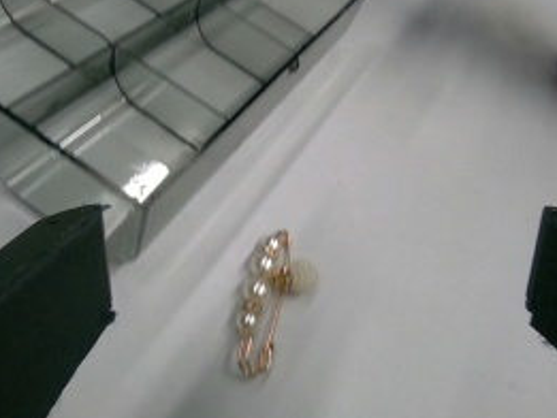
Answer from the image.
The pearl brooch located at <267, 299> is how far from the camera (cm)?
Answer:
Roughly 16.5cm from the viewpoint.
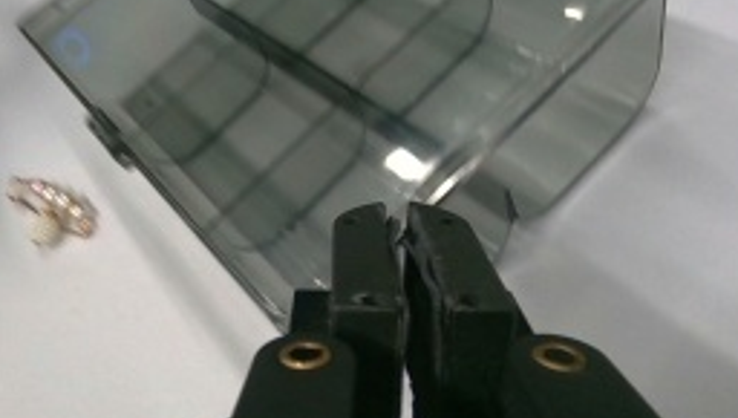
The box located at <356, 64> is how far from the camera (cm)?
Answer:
Roughly 23.2cm from the viewpoint.
